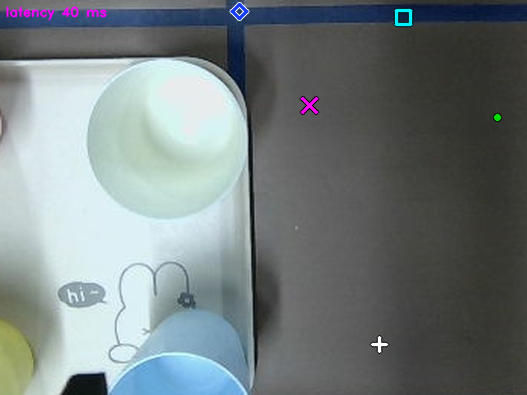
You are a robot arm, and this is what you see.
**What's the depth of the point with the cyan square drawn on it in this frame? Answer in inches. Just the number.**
16

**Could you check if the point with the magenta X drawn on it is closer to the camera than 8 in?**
Nope

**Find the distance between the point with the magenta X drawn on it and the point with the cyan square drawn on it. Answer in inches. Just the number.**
3

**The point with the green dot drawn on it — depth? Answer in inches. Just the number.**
16

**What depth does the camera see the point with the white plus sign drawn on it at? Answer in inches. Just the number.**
17

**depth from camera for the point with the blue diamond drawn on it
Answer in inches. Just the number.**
16

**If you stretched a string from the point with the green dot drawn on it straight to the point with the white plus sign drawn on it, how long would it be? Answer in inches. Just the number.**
6

